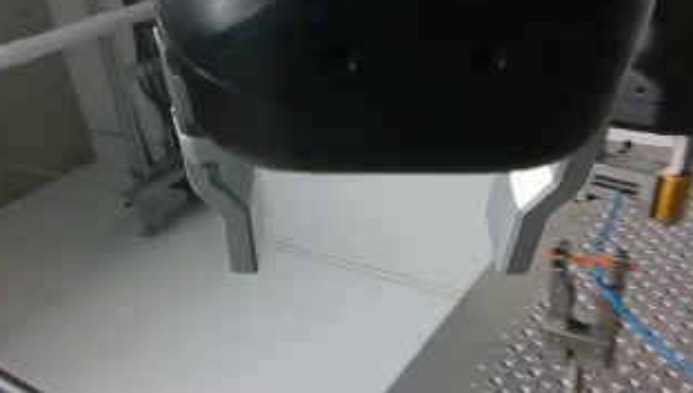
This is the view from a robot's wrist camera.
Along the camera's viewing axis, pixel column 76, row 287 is 190 cm out.
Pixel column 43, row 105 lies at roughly 247 cm from the camera.
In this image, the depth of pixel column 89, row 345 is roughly 167 cm.
